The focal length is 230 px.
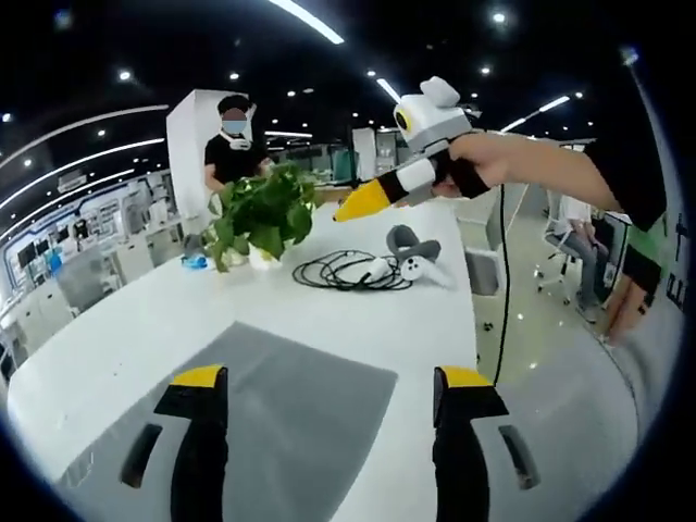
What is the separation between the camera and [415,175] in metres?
0.183

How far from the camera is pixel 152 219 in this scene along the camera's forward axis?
232.8cm

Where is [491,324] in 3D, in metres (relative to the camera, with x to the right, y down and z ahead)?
(1.121, 0.441, 1.400)

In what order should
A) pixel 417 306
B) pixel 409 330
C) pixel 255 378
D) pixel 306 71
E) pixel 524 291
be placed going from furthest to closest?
pixel 306 71
pixel 524 291
pixel 417 306
pixel 409 330
pixel 255 378

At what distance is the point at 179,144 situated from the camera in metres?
2.545

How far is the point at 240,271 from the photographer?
2.259 feet

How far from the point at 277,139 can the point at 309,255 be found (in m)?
5.345

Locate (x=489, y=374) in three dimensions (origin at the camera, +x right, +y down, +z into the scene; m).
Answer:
(0.887, 0.647, 1.033)

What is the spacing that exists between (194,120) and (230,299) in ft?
10.672

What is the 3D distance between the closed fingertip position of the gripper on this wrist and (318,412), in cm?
18.9

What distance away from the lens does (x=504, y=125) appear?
4.114m

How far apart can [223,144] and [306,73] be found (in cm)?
273.8

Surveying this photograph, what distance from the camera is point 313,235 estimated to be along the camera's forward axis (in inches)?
37.81

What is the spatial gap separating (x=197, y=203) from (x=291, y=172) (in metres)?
2.867

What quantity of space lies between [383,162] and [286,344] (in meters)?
6.568

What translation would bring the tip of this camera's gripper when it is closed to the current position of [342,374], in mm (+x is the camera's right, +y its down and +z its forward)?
(6, 109, 185)

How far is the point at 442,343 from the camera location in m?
0.342

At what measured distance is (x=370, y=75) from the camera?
9.942 ft

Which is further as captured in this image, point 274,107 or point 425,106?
point 274,107

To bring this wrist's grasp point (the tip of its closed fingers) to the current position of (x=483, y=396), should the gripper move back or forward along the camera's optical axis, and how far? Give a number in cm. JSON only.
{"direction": "back", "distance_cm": 5.4}

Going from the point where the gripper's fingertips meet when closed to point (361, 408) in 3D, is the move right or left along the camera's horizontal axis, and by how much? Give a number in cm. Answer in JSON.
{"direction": "right", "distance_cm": 3.0}

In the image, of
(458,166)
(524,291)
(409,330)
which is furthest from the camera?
(524,291)

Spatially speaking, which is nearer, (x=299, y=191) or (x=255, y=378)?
(x=255, y=378)

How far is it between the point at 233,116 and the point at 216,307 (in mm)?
1441

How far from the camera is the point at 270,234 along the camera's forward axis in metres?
0.542

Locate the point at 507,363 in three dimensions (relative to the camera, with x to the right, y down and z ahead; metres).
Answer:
(1.075, 0.633, 1.085)

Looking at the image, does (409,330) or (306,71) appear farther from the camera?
(306,71)
